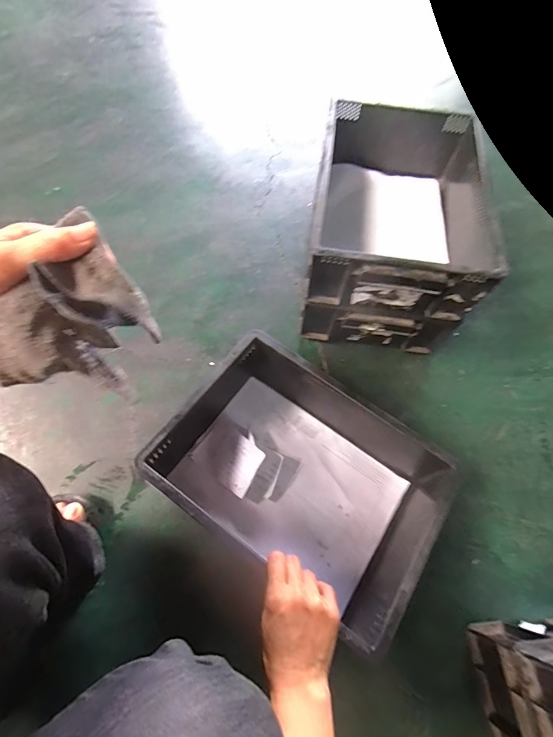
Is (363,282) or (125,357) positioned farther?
(125,357)

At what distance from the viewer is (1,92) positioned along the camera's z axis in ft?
3.31

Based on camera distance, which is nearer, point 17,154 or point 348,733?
point 348,733

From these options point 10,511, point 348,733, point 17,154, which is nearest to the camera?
point 10,511

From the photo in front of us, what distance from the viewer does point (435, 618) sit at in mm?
485

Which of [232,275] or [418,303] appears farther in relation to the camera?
[232,275]

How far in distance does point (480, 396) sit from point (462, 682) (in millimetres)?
408

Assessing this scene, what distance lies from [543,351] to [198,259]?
695 millimetres

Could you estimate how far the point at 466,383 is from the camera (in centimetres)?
64.0

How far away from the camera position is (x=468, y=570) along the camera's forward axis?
512mm

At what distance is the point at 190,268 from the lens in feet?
2.38

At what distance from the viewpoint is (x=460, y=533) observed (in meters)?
0.53

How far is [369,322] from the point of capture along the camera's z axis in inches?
22.35

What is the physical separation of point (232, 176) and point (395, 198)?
403 mm

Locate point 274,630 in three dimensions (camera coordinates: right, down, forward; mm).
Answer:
(-1, 244, 333)

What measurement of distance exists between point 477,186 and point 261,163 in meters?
0.53

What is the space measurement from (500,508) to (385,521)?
186 mm

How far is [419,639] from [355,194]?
2.312ft

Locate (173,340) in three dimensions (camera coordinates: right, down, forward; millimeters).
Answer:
(-185, -51, 648)

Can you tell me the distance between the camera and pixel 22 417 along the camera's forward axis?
1.916ft

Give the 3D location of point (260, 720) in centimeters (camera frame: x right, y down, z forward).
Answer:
(-0.8, 18.0, 18.3)

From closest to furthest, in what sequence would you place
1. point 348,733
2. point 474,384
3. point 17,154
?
point 348,733, point 474,384, point 17,154

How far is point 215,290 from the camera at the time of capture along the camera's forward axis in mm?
700
